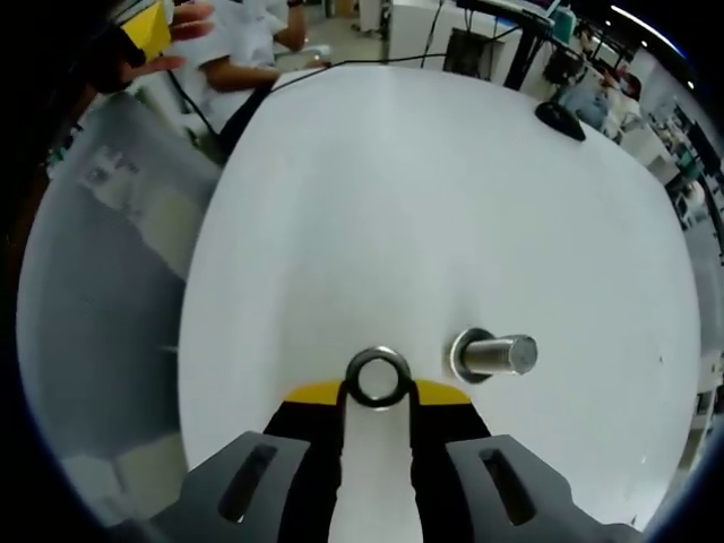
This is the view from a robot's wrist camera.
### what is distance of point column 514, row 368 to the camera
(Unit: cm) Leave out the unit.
8.2

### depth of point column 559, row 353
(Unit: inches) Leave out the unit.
5.6

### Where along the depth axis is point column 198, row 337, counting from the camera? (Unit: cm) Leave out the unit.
14.7

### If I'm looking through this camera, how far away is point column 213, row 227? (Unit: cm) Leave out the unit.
17.7

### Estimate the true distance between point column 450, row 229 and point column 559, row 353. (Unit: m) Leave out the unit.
0.139

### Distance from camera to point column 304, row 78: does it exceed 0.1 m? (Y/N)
Y.

